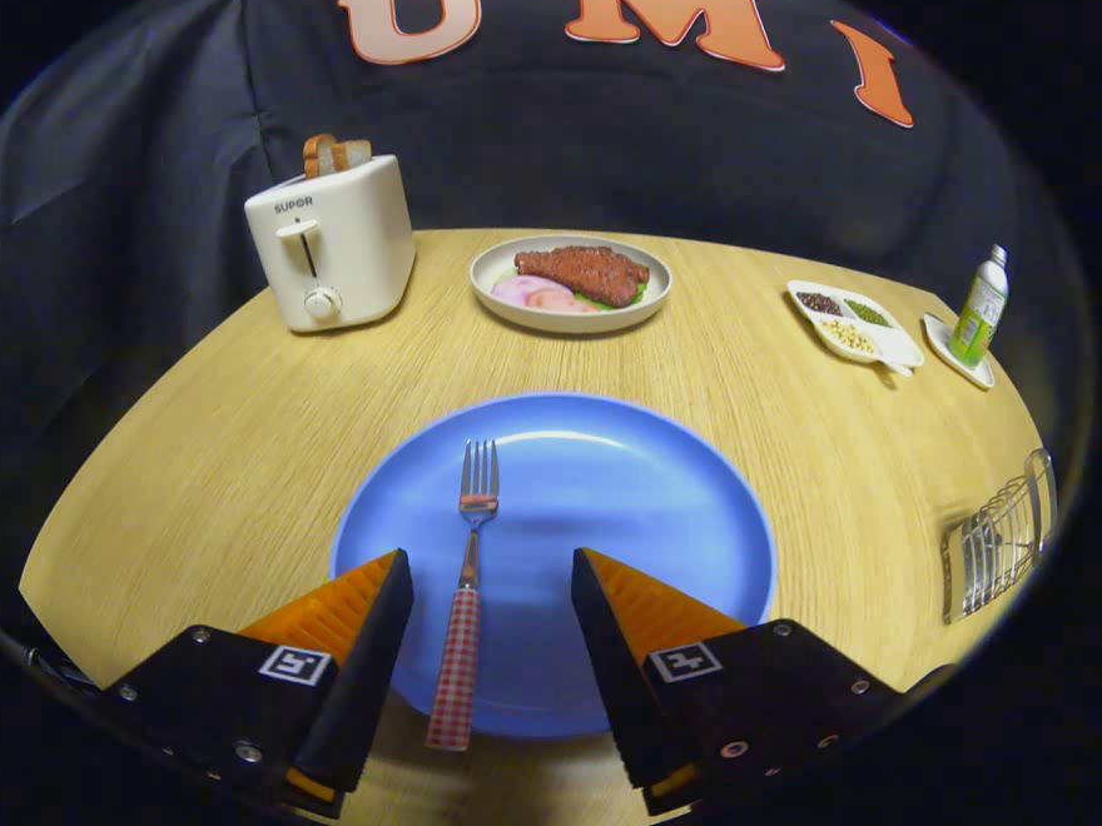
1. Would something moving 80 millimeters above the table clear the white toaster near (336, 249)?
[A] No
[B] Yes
A
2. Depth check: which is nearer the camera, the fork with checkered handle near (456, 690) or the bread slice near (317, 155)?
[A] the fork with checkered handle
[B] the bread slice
A
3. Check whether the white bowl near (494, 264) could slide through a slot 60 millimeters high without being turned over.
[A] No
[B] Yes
B
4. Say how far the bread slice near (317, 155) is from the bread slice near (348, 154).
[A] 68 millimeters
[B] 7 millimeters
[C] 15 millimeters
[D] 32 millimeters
D
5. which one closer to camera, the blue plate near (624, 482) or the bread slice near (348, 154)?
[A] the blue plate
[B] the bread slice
A
